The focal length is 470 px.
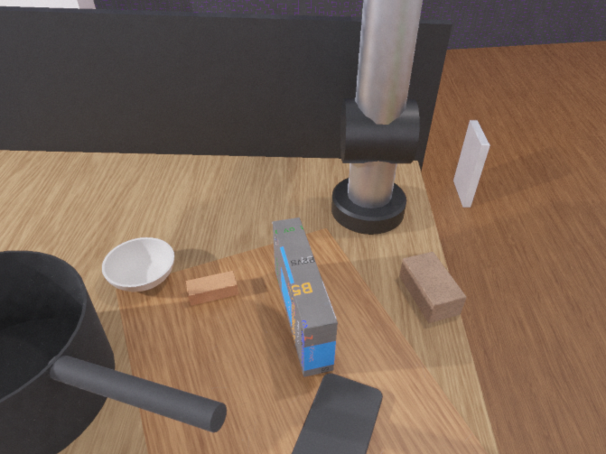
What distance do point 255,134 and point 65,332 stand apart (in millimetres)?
447

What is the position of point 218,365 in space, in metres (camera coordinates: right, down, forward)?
(-0.098, 0.160, 0.540)

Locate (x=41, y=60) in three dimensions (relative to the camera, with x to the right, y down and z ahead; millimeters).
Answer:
(-416, -264, 767)

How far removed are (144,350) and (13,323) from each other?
0.17 metres

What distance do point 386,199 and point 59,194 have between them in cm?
53.2

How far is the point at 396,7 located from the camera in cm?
52.2

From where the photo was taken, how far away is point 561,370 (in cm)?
127.0

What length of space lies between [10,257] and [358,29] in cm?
56.0

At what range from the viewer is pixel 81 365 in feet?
1.33

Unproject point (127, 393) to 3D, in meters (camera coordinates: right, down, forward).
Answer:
(-0.140, 0.133, 0.376)

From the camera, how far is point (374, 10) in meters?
0.53

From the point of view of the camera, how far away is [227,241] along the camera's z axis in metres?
0.70

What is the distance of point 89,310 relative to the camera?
0.47m

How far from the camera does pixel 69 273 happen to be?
51.1 cm

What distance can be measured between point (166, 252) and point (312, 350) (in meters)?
0.27

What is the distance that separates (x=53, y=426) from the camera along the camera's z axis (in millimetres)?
443

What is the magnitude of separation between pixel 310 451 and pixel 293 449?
17mm

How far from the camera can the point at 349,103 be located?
62.4cm
